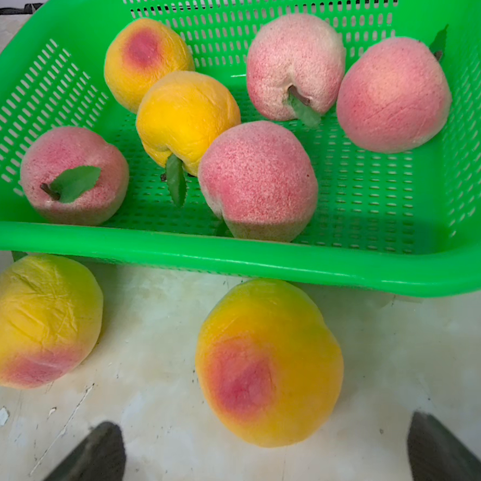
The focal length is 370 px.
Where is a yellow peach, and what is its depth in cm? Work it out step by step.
Pixel: (267, 345)
Edges: (209, 403), (325, 325)
Size in pixels = √((325 − 209)² + (403 − 325)²) = 140 px
Actual size ≈ 6.7 cm
Distance = focal length × actual size ÷ size in pixels = 370 × 6.7 ÷ 140 = 17.7 cm
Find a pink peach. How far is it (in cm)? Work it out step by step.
Pixel: (256, 176)
Edges: (222, 134), (300, 232)
Size in pixels = √((300 − 222)² + (232 − 134)²) = 125 px
Actual size ≈ 7.5 cm
Distance = focal length × actual size ÷ size in pixels = 370 × 7.5 ÷ 125 = 22.2 cm
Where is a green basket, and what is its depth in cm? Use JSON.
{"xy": [434, 219], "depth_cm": 25.2}
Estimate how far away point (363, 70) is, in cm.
24.6
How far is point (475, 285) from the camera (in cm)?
14.2
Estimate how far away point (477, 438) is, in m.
0.191
